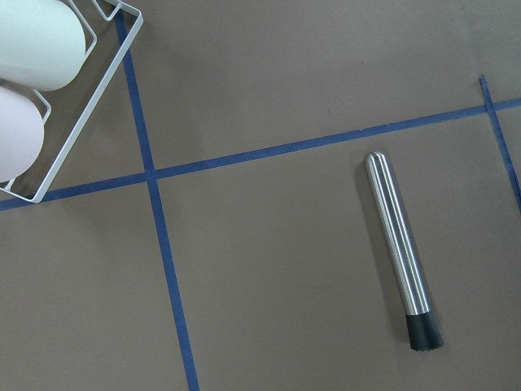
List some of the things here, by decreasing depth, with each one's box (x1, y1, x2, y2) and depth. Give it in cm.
- silver metal tube: [365, 152, 430, 315], 39.4 cm
- white cylinder: [0, 87, 44, 182], 27.5 cm
- white cylinder: [0, 0, 85, 90], 27.3 cm

